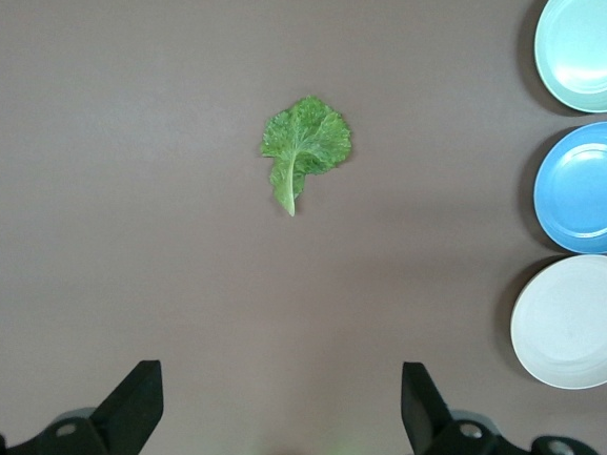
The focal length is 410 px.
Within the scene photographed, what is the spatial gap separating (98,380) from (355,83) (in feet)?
2.075

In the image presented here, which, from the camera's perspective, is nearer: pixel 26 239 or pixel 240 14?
pixel 240 14

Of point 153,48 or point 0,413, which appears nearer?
point 153,48

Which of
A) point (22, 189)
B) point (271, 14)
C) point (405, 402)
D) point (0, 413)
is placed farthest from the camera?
point (0, 413)

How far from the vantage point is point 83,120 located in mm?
607

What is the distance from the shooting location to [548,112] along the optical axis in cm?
60.3

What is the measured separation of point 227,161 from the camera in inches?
24.28

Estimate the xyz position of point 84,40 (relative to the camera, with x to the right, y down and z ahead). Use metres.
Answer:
(-0.315, -0.270, 0.588)

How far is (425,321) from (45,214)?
62.2 centimetres

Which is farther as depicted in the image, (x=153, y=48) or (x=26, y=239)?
(x=26, y=239)

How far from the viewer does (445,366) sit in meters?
0.670

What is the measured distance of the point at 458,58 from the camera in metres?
0.591

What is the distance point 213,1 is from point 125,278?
43.7 centimetres

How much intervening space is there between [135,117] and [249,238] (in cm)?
24.7

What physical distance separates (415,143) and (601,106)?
0.882ft

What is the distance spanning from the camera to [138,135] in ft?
2.002

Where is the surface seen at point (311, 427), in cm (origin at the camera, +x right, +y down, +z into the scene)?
(1.4, 34.1, 68.9)

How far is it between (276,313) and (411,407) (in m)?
0.534

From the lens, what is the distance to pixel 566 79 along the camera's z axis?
1.910ft

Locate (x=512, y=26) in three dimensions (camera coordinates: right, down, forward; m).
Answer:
(0.302, -0.290, 0.583)

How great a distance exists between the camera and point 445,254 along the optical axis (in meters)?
0.639

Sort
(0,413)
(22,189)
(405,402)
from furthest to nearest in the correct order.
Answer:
(0,413) → (22,189) → (405,402)

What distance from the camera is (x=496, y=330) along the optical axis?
2.164 feet
